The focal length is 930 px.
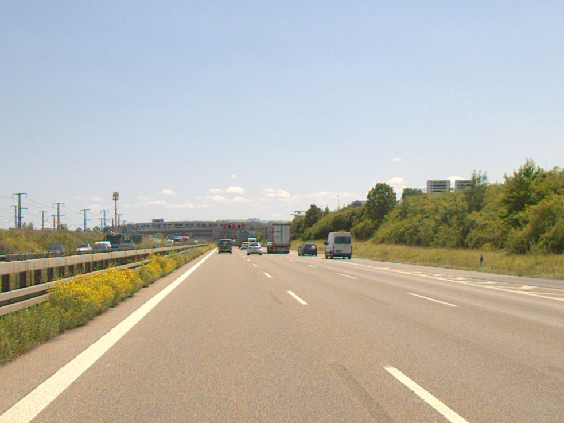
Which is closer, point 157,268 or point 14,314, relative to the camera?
point 14,314

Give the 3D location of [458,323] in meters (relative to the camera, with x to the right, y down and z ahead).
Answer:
(3.33, 2.01, 17.56)

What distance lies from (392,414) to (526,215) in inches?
2530

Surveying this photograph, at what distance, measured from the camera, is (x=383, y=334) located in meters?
15.1

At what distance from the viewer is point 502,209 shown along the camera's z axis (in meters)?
79.1

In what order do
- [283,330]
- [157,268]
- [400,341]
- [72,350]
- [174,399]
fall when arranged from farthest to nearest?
[157,268], [283,330], [400,341], [72,350], [174,399]

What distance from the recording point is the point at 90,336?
1436 centimetres

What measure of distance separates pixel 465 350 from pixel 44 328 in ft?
20.5

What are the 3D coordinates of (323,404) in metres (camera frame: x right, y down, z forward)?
(0.38, 1.71, 8.59)

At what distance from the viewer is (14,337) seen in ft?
40.4

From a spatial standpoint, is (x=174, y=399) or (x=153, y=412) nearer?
(x=153, y=412)

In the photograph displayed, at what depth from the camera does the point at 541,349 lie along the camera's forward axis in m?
13.3

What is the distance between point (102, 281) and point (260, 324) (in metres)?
4.68

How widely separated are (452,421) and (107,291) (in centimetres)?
1213

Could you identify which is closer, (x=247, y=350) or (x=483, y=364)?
(x=483, y=364)

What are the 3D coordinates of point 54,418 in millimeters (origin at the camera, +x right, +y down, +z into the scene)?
(-1922, 1663, 7706)

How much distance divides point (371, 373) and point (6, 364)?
437 centimetres

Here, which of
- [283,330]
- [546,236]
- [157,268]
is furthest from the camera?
[546,236]

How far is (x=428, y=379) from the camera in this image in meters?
10.3

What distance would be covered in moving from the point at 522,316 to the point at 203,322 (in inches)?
263

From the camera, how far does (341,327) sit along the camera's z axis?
54.0 ft

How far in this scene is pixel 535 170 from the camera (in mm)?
72320

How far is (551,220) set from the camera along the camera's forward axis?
6136cm
